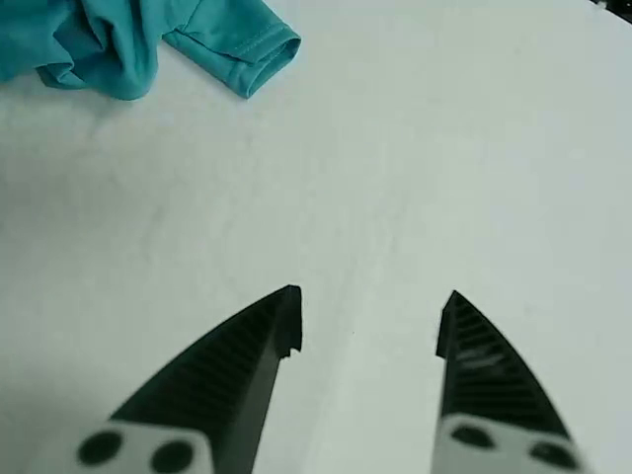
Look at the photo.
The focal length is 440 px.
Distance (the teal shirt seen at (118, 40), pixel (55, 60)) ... 3.3 cm
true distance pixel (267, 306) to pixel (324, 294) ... 16.1 cm
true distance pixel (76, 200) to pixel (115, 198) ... 1.9 cm
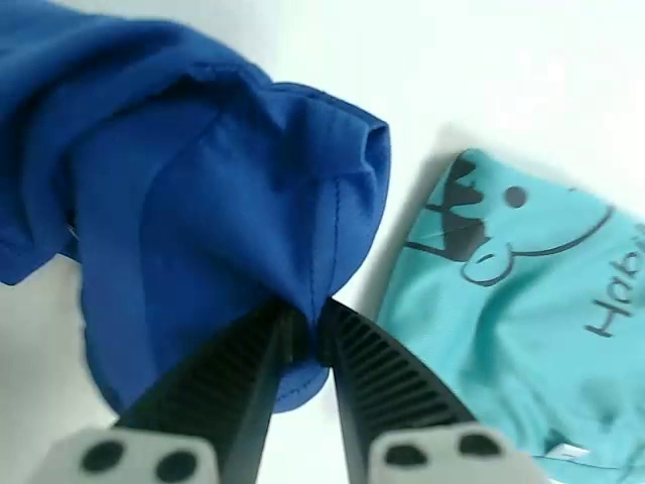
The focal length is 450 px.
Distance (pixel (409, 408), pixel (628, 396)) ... 19.4 cm
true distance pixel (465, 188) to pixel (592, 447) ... 14.2 cm
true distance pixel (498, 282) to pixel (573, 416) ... 7.3 cm
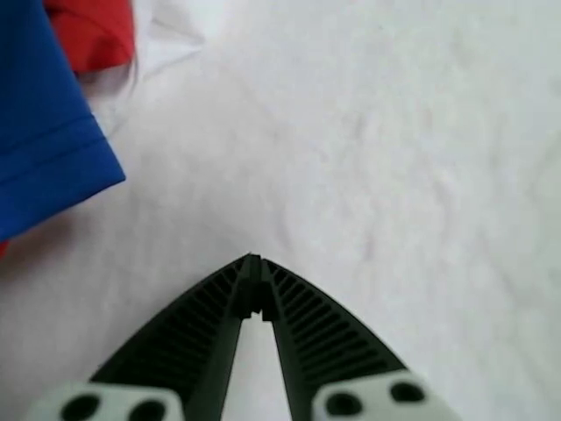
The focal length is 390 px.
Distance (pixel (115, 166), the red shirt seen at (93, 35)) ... 3.9 cm
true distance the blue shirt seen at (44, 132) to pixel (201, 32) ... 7.3 cm
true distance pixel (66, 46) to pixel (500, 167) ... 14.4 cm
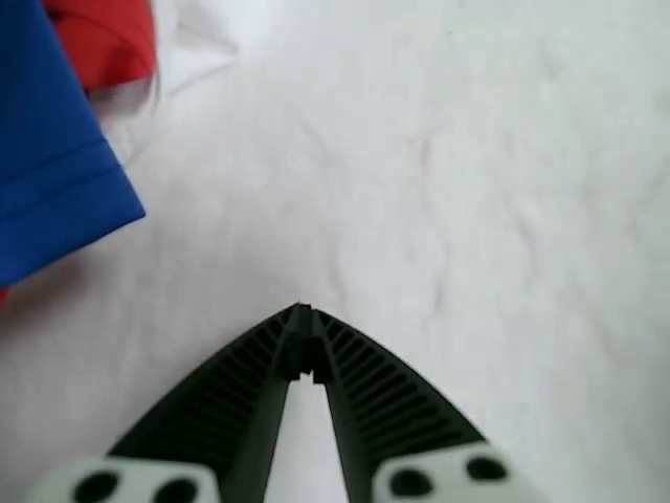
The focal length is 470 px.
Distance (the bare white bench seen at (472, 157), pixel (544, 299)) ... 4.7 cm
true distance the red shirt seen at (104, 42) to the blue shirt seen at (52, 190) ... 4.0 cm
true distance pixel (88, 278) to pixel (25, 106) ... 6.5 cm
